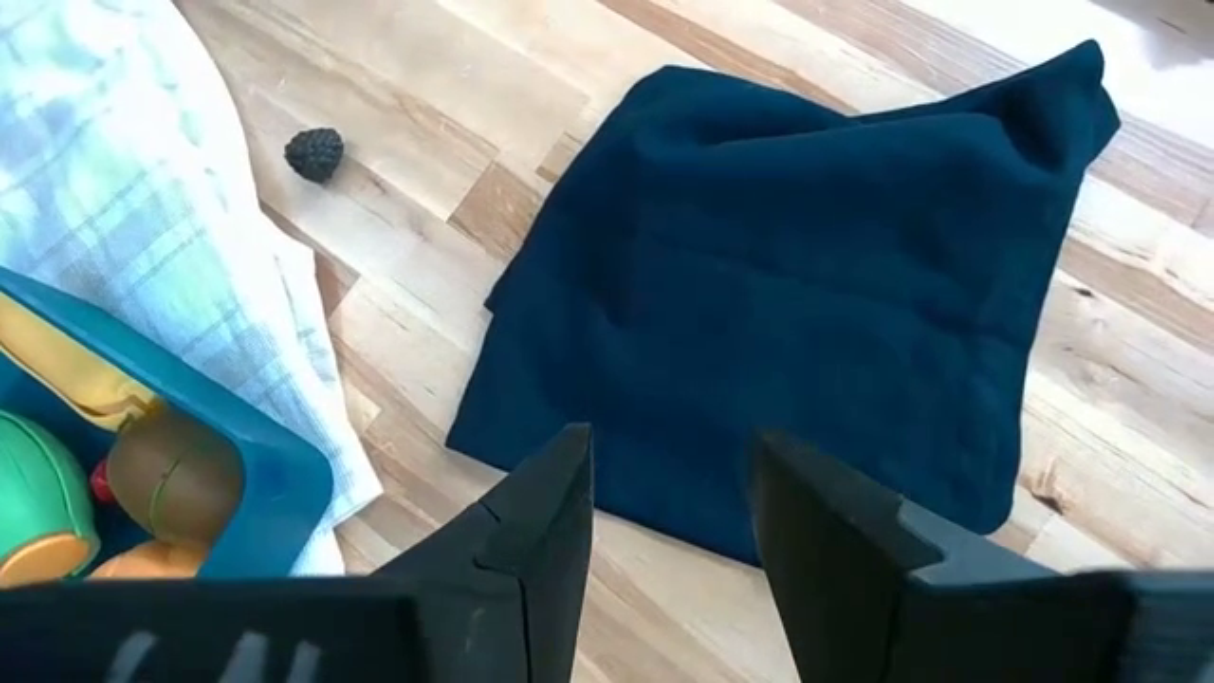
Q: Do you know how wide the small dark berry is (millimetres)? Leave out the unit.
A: 28
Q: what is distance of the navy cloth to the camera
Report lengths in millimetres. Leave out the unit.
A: 257
